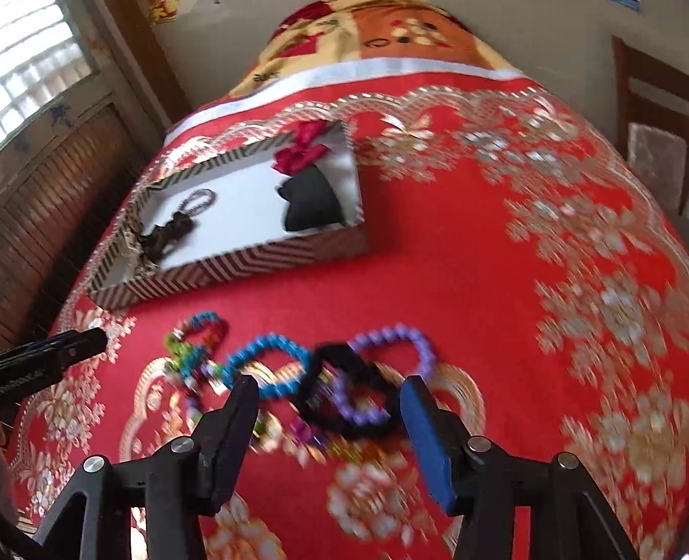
depth to point (x=122, y=224) (centimeters): 36.9
depth to point (x=306, y=295) (centimeters): 25.4
depth to point (x=436, y=559) (centimeters): 11.7
depth to point (x=229, y=271) (centimeters): 27.2
depth to point (x=152, y=343) (centimeters): 26.2
depth to point (x=328, y=230) (centimeters): 24.2
